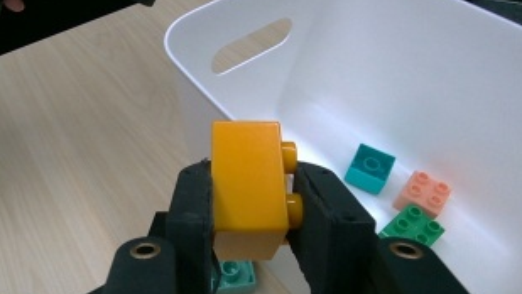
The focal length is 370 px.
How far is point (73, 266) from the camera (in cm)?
29.4
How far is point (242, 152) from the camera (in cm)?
9.9
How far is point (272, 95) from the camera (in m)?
0.355
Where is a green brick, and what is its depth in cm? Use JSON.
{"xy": [411, 223], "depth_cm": 27.9}
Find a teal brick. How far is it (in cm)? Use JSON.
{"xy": [370, 168], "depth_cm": 32.3}
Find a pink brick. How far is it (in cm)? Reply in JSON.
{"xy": [428, 193], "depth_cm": 29.5}
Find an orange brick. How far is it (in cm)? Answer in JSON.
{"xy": [247, 188], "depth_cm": 9.5}
